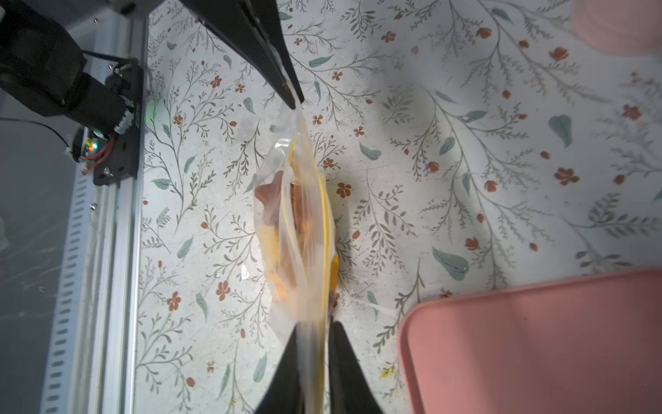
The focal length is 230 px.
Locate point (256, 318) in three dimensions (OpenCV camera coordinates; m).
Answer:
(-0.067, 0.110, 0.238)

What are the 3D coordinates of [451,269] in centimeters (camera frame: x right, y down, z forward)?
(11.7, 5.5, 20.9)

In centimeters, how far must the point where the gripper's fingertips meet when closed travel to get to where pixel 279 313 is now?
14.4

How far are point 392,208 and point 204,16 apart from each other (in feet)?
0.652

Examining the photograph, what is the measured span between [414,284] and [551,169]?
15.9 cm

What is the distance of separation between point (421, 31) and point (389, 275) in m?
0.275

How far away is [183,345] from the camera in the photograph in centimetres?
24.8

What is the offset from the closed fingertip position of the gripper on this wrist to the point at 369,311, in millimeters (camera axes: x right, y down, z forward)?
(45, 43, 120)

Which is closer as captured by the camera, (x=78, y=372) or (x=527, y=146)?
(x=527, y=146)

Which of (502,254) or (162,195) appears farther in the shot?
(162,195)

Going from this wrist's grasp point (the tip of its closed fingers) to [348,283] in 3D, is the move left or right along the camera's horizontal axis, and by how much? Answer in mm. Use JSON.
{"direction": "right", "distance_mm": 26}

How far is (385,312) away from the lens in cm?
21.2

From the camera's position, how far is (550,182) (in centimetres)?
20.8

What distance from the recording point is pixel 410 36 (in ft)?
0.939

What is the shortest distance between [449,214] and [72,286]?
465 mm

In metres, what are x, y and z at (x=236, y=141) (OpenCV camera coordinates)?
(-0.111, -0.076, 0.306)

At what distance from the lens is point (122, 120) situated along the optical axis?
0.345 meters

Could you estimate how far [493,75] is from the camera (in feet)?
0.811

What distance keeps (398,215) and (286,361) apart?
190mm

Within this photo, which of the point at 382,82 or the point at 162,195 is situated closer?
the point at 382,82

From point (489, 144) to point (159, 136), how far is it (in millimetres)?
423

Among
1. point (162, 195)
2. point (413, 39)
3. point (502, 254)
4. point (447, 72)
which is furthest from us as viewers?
point (162, 195)

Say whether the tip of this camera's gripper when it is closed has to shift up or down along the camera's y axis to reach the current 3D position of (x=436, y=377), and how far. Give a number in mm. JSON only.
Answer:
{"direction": "down", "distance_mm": 81}

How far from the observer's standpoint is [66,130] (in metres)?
0.399

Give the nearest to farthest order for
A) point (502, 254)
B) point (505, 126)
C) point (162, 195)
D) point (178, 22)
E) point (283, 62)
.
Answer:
point (283, 62)
point (502, 254)
point (505, 126)
point (162, 195)
point (178, 22)

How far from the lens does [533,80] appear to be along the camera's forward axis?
0.236 m

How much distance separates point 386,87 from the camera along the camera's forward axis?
0.901 feet
